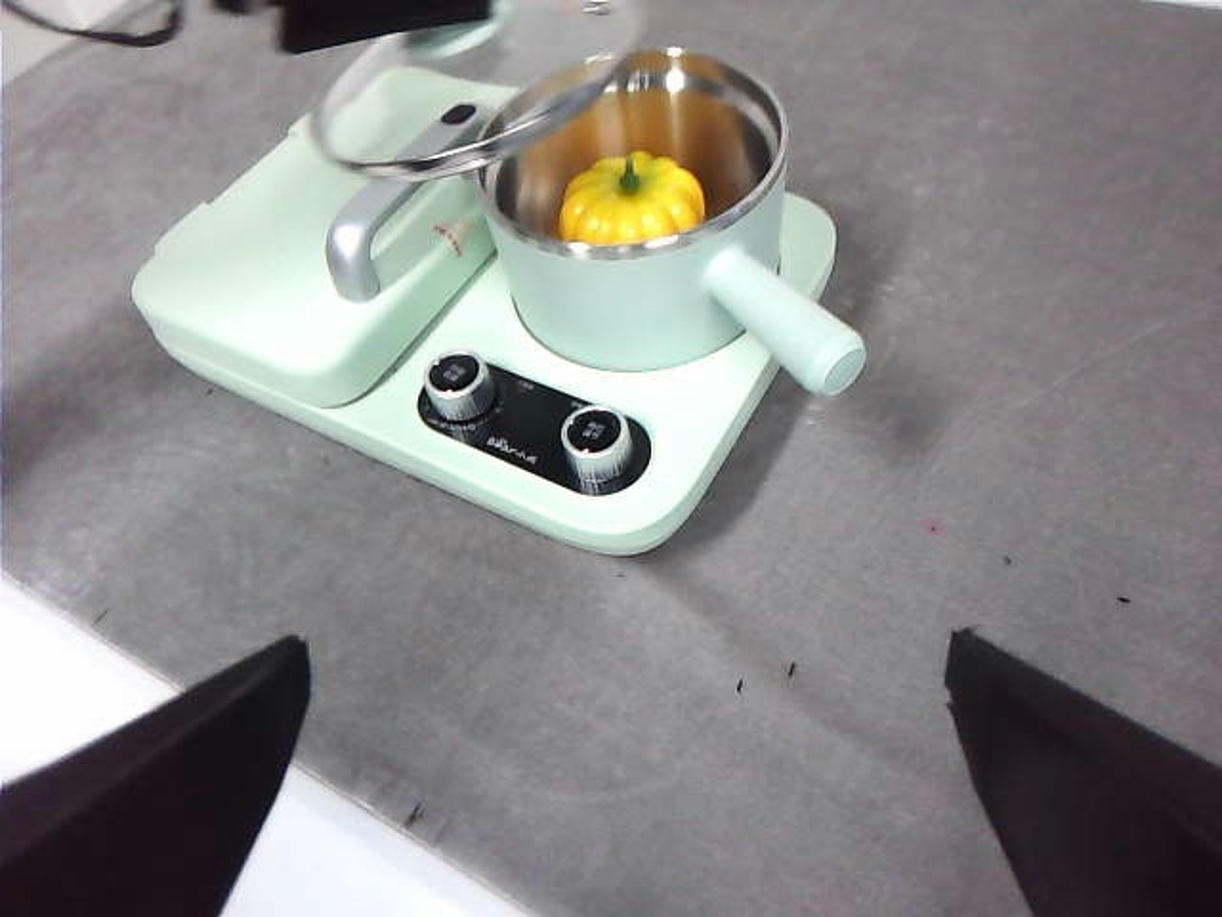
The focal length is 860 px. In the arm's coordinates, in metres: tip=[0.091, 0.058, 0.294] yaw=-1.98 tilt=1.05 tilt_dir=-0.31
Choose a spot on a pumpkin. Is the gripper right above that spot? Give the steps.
Pumpkin: at (631, 201)
Spot straight below the gripper: below the picture
Offset right in the picture ≈ -0.026 m
Offset up in the picture ≈ 0.340 m
Picture right, in the arm's axes = (cos(yaw), sin(yaw)) = (cos(-1.98), sin(-1.98)) = (-0.398, -0.917)
Picture up, in the arm's axes = (-sin(yaw), cos(yaw)) = (0.917, -0.398)
Move = offset right × picture right + offset up × picture up = -0.026 × (-0.398, -0.917) + 0.340 × (0.917, -0.398) = (0.322, -0.111) m
Target = tip + move = (0.091, 0.058) + (0.322, -0.111) = (0.413, -0.053) m
Length of the move = √(0.322² + (-0.111)²) = 0.341 m
Lined up (within 0.02 m)? 0.341 ≥ 0.02, so no
